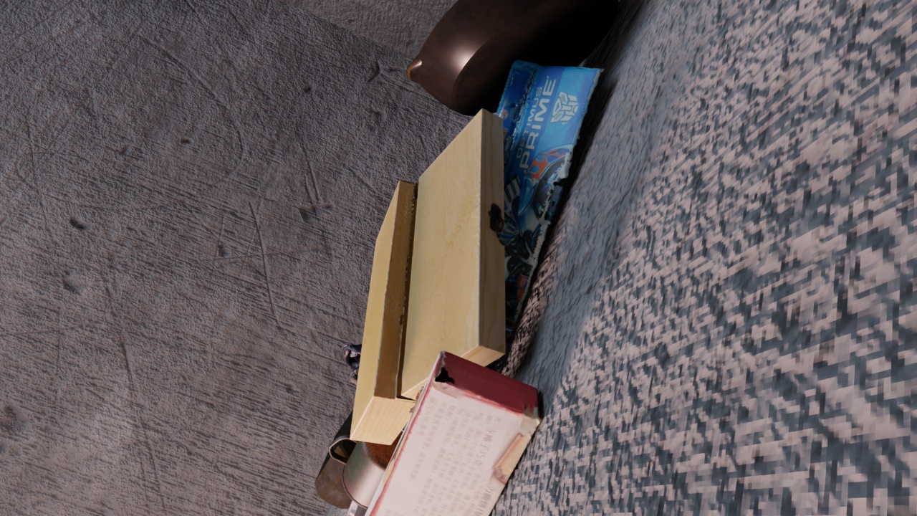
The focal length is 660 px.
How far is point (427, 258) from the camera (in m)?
0.60
